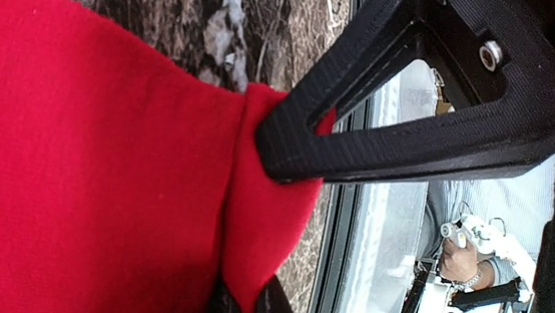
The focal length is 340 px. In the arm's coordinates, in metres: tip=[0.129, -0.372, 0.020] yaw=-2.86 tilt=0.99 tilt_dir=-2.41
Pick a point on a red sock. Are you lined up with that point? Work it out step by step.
Red sock: pixel (58, 165)
Going straight down, the gripper lands at: (238, 282)
Gap right in the image ≈ -0.049 m
Gap up in the image ≈ 0.044 m
Image right, in the arm's axes = (cos(yaw), sin(yaw)) = (cos(-2.86), sin(-2.86)) = (-0.961, -0.278)
Image up, in the arm's axes = (-sin(yaw), cos(yaw)) = (0.278, -0.961)
Move = gap right × image right + gap up × image up = -0.049 × (-0.961, -0.278) + 0.044 × (0.278, -0.961) = (0.059, -0.029) m
Goal = tip + move = (0.129, -0.372) + (0.059, -0.029) = (0.188, -0.401) m
Length of the move = √(0.059² + (-0.029)²) = 0.066 m
Lined up (within 0.02 m)? 0.066 ≥ 0.02, so no
